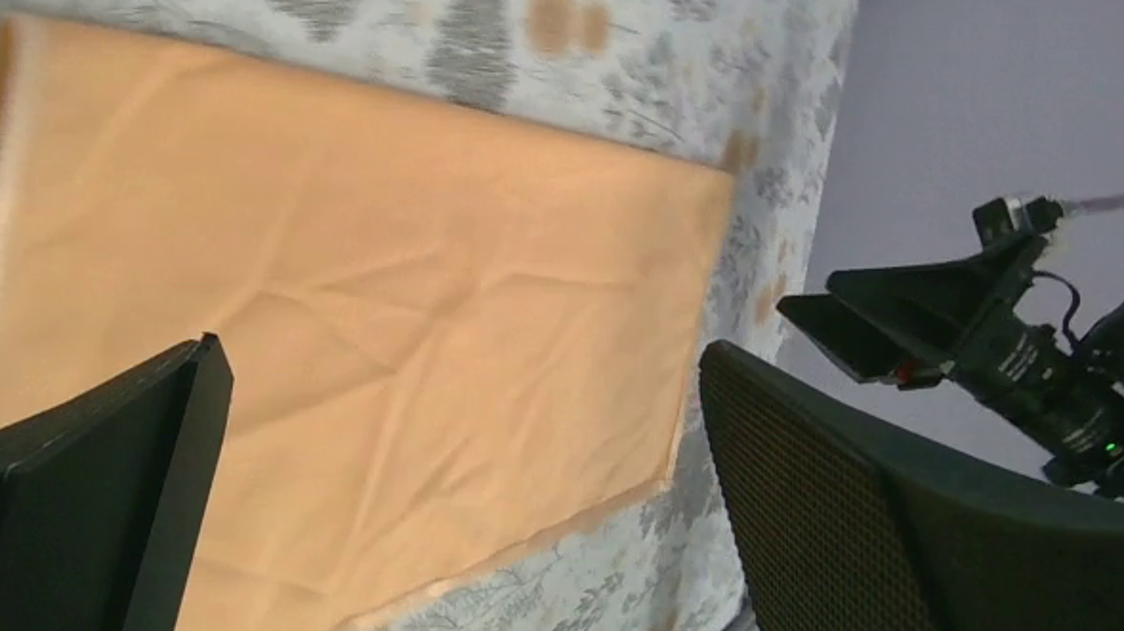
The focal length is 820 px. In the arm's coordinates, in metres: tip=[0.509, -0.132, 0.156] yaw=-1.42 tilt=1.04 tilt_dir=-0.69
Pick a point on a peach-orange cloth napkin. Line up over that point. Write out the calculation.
Peach-orange cloth napkin: pixel (434, 256)
Going straight down, the gripper lands at: (76, 230)
Gap right in the image ≈ 0.153 m
Gap up in the image ≈ -0.040 m
Image right, in the arm's axes = (cos(yaw), sin(yaw)) = (cos(-1.42), sin(-1.42)) = (0.150, -0.989)
Image up, in the arm's axes = (-sin(yaw), cos(yaw)) = (0.989, 0.150)
Move = gap right × image right + gap up × image up = 0.153 × (0.150, -0.989) + (-0.040) × (0.989, 0.150) = (-0.017, -0.157) m
Goal = tip + move = (0.509, -0.132) + (-0.017, -0.157) = (0.492, -0.289) m
Distance to move = √((-0.017)² + (-0.157)²) = 0.158 m
Lined up already (within 0.02 m)? 0.158 ≥ 0.02, so no
